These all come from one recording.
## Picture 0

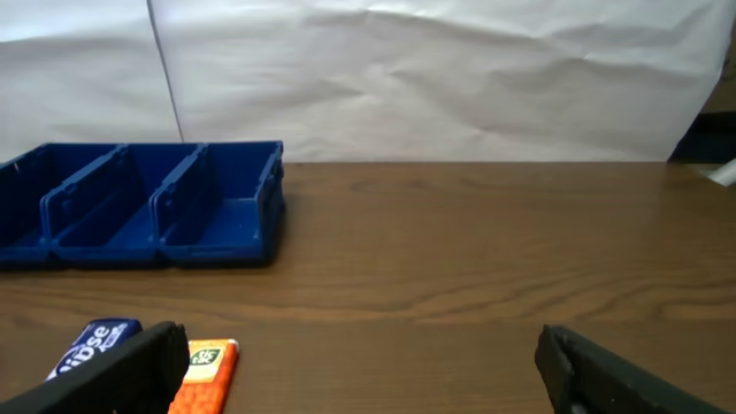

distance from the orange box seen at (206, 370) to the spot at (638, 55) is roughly 67 cm
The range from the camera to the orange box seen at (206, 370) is 26 cm.
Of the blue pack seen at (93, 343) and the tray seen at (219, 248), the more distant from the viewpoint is the tray.
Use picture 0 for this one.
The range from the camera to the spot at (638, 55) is 54 cm.
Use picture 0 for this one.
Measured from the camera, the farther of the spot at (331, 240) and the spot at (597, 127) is the spot at (597, 127).
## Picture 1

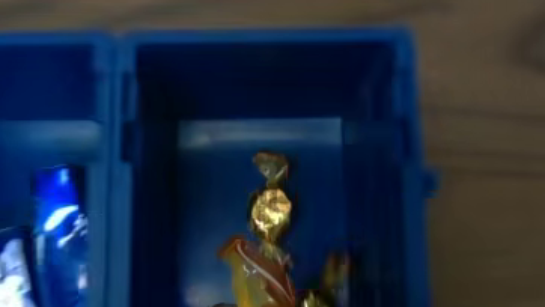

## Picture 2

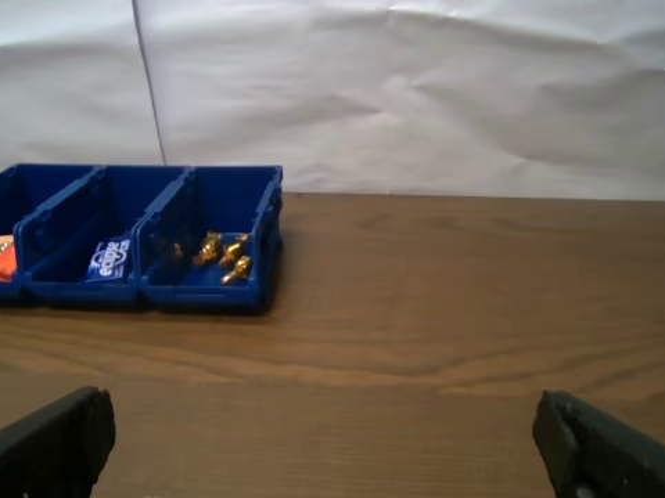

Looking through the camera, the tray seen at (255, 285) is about 37 cm away.
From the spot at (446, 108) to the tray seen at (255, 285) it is 33 cm.
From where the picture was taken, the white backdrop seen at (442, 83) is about 53 cm away.
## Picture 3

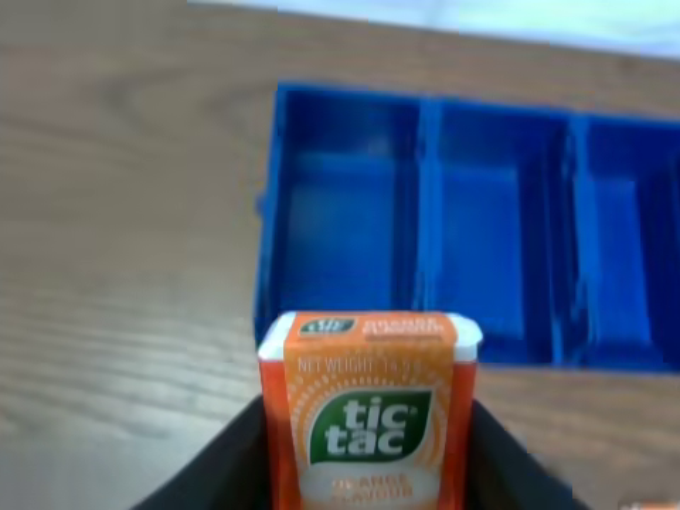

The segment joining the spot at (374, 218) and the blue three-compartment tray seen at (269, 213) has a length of 11 cm.
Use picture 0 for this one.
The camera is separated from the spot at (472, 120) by 58 cm.
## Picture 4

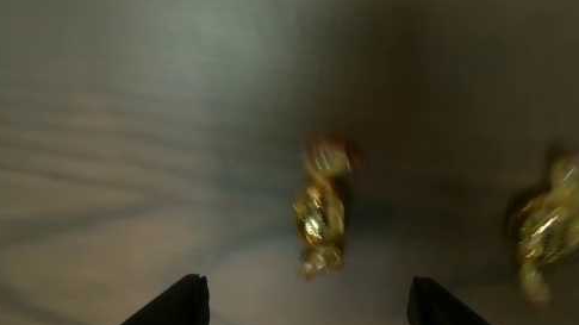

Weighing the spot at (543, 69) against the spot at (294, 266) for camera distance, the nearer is the spot at (543, 69).
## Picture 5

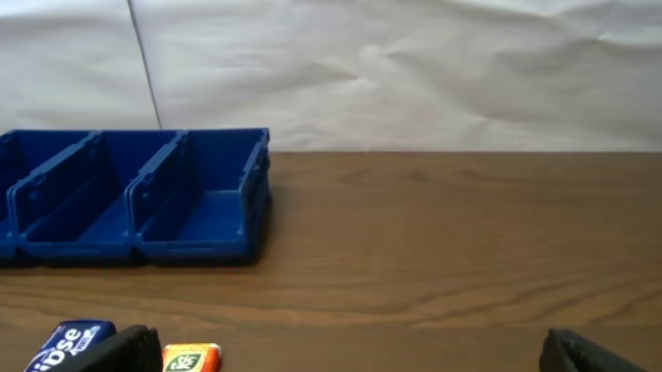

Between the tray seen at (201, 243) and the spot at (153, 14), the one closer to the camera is the tray seen at (201, 243).
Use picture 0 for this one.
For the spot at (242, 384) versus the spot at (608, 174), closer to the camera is the spot at (242, 384).
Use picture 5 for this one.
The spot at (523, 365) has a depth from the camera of 28 cm.
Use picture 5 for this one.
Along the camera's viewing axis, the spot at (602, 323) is 31 cm out.
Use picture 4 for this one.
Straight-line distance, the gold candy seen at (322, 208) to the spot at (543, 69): 9 cm.
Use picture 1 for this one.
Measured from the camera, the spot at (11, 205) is 23 cm away.
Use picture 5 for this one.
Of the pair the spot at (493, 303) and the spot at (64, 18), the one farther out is the spot at (64, 18).
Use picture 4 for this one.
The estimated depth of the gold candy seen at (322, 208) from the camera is 15 cm.
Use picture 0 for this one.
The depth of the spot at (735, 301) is 35 cm.
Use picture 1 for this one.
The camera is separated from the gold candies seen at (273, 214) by 23 cm.
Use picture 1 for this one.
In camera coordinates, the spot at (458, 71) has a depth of 27 cm.
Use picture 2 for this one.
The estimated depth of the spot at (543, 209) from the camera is 58 cm.
